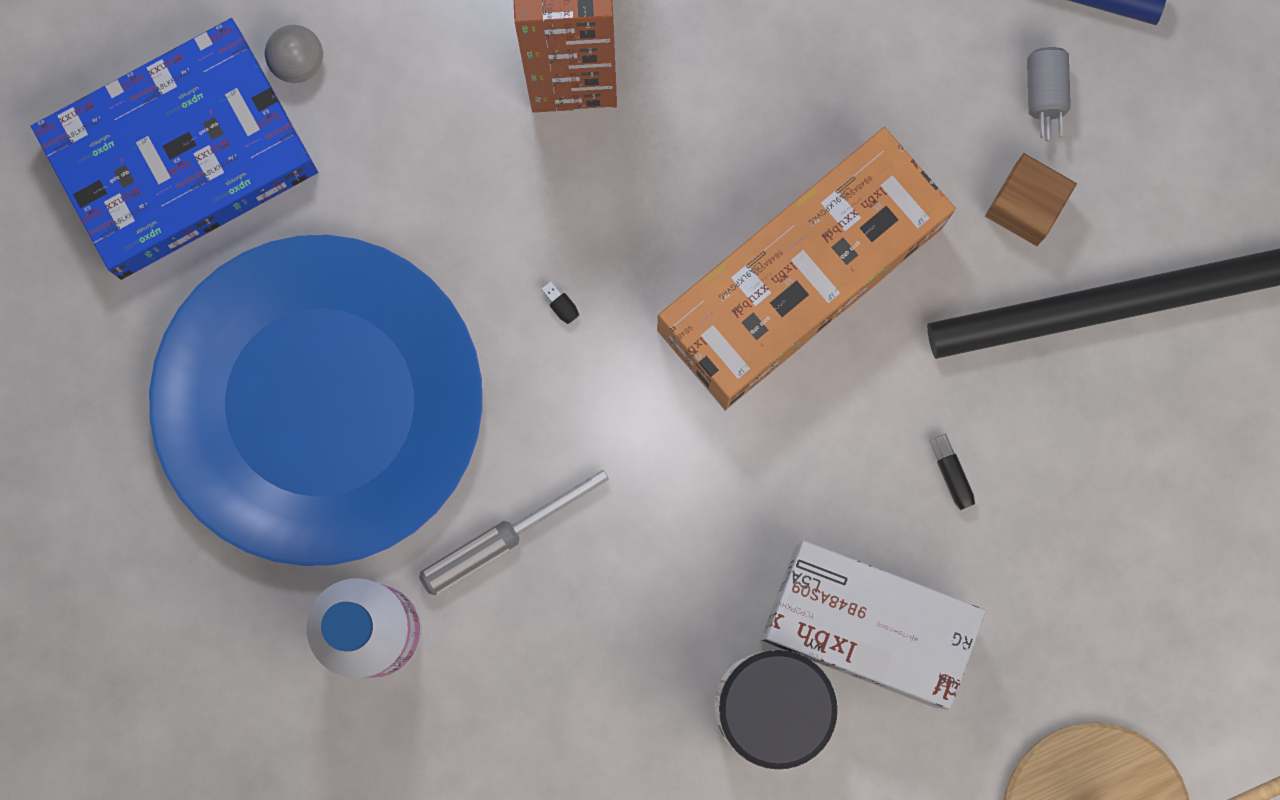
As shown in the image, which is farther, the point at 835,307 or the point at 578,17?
the point at 835,307

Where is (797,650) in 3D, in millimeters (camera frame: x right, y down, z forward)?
(101, 160, 1450)

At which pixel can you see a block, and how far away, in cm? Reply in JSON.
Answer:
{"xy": [1030, 199], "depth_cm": 152.0}

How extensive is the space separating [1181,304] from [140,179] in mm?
707

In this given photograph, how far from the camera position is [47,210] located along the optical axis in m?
1.562

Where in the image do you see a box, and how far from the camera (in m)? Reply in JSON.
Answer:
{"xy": [804, 268], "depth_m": 1.484}

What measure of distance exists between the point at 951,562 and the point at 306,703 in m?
0.444

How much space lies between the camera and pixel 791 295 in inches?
58.35

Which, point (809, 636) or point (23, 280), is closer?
point (809, 636)

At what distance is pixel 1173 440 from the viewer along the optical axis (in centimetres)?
154.3

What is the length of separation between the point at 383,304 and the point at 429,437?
0.317 feet

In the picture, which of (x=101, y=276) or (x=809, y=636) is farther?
(x=101, y=276)

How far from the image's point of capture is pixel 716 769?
1.516 metres

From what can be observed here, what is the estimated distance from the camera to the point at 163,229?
1.519 m

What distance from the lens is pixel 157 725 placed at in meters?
1.520

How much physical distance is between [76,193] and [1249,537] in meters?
0.823

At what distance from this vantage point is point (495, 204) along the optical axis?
156.2 centimetres

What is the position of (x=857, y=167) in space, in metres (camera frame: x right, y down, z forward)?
(0.143, -0.153, 1.492)

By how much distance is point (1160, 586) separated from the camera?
1.531 meters
